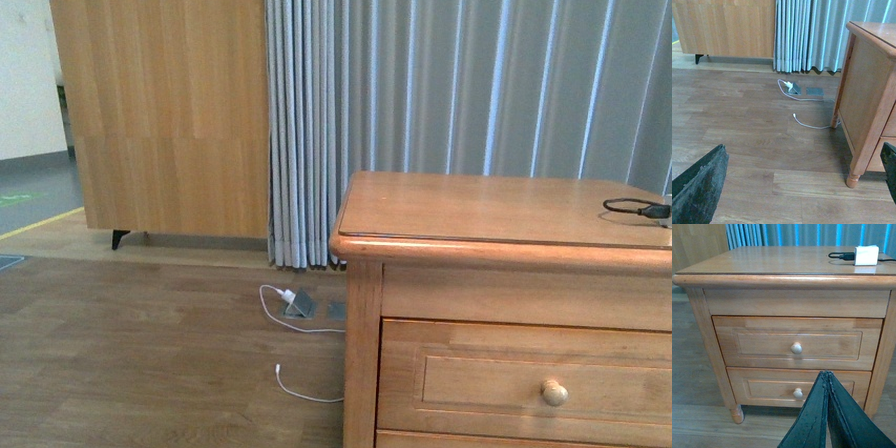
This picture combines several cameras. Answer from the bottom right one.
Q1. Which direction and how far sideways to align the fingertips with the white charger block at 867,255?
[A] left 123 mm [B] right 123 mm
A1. B

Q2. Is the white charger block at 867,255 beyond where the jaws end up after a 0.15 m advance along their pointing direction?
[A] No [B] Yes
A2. B

